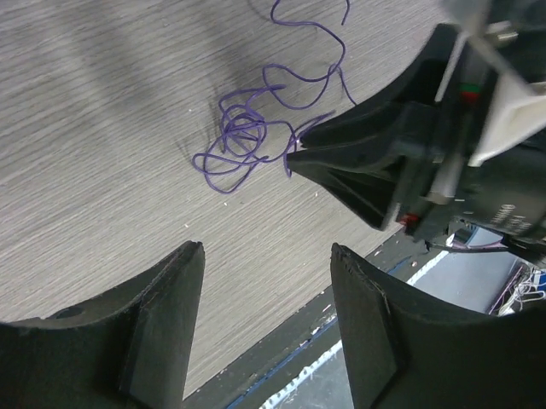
Input: From the camera, how far is the black housing at <510, 213>?
A) 14.6cm
B) 47.3cm
C) 8.1cm
D) 26.3cm
Output: A)
Input: From the camera, how far is the surface at <211, 129>?
A) 35.6cm
B) 23.4cm
Output: B)
Input: From the camera, how far is the surface at <130, 108>?
A) 20.0cm
B) 41.4cm
Output: A)
Input: From the camera, how far is the surface at <8, 183>?
A) 32.2cm
B) 57.3cm
C) 10.2cm
D) 18.1cm
Output: D)
Input: From the camera, how far is the surface at <268, 393>?
A) 40.3cm
B) 66.4cm
C) 109.6cm
D) 24.4cm
Output: A)
